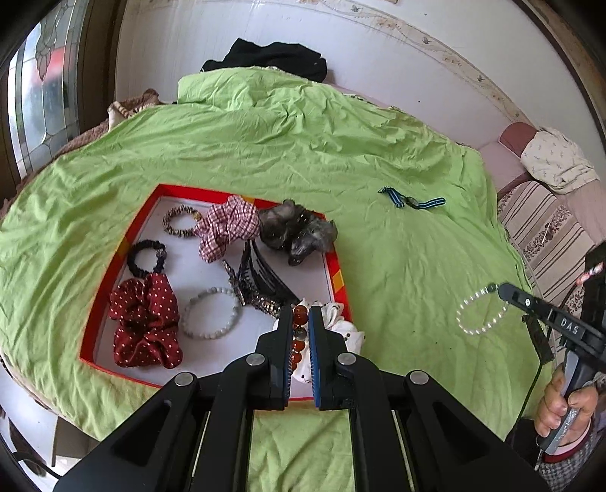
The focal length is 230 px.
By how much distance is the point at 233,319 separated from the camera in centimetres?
22.0

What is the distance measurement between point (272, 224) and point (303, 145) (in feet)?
1.263

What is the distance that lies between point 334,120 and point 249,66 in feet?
1.107

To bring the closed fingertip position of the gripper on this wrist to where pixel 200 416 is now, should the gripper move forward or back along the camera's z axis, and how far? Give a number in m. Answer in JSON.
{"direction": "back", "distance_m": 0.070}

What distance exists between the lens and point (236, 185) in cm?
38.7

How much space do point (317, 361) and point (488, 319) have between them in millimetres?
476

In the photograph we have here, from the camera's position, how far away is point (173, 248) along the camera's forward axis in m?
0.255

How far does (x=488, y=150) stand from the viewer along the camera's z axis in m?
0.743

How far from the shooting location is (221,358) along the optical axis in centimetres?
19.3

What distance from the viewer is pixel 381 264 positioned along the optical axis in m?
0.363

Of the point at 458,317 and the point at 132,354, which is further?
the point at 458,317

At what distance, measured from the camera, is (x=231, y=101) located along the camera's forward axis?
0.542 metres

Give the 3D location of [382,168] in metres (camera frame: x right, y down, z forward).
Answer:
(0.228, -0.238, 0.594)

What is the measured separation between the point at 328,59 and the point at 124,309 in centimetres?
96.3

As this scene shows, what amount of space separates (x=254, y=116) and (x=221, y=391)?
0.600 meters

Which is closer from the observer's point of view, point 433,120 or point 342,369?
point 342,369

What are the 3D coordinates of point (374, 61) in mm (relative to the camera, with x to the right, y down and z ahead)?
(279, -733, 635)

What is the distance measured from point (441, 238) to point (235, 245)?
0.480 metres

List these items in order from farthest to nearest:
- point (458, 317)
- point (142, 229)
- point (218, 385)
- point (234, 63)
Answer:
point (234, 63), point (458, 317), point (142, 229), point (218, 385)

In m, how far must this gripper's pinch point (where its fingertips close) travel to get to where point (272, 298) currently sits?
0.089

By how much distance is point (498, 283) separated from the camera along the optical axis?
448 mm

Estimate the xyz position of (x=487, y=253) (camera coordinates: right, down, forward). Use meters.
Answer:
(0.540, -0.001, 0.518)

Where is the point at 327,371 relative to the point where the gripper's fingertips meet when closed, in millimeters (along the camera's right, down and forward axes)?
(10, 8, -54)

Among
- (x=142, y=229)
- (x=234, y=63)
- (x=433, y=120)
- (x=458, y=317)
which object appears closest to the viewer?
(x=142, y=229)

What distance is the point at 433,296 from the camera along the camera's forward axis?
0.354 metres

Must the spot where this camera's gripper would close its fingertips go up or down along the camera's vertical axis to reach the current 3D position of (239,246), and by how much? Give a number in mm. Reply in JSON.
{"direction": "up", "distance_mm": 43}

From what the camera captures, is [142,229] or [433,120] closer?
[142,229]
